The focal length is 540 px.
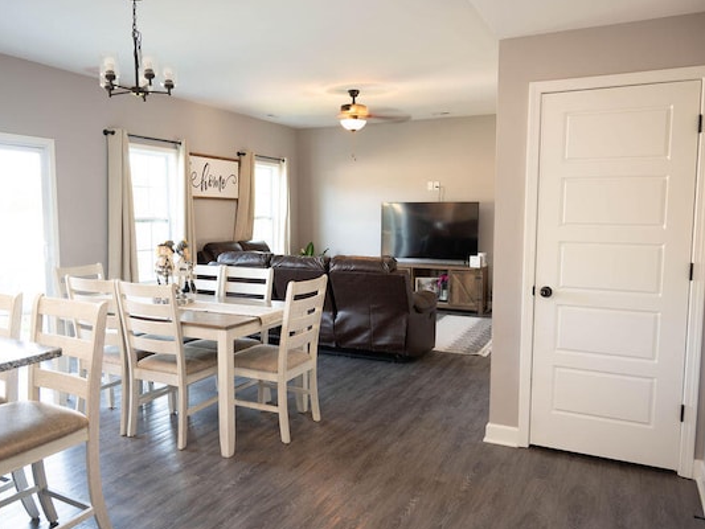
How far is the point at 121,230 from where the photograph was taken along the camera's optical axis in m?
5.43

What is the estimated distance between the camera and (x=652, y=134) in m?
2.90

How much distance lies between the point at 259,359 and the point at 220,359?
1.22 feet

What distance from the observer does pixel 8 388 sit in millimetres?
2288

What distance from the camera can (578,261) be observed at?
310 cm

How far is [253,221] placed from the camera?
25.1ft

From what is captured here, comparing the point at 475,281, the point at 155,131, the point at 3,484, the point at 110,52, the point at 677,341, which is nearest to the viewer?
the point at 3,484

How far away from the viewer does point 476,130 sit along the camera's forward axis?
7.89m

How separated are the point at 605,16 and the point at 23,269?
4.83 metres

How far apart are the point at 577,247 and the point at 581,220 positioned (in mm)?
156

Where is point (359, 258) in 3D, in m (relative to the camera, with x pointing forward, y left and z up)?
(4.85, -0.06, 0.05)

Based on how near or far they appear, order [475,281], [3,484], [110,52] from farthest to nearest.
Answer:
[475,281]
[110,52]
[3,484]

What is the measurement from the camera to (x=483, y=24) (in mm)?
3899

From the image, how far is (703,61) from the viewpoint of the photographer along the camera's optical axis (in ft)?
9.11

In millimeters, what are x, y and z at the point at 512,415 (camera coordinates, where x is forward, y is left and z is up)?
(3332, -972, -922)

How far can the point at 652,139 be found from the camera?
9.51ft

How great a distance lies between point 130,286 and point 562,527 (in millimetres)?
2586

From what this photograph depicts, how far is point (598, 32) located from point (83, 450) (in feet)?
12.2

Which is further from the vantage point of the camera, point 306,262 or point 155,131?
point 155,131

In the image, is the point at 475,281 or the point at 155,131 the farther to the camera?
the point at 475,281

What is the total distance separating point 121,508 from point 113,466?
0.48 metres

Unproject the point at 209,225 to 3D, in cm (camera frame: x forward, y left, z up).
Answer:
(699, 185, 51)

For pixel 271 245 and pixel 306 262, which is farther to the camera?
pixel 271 245
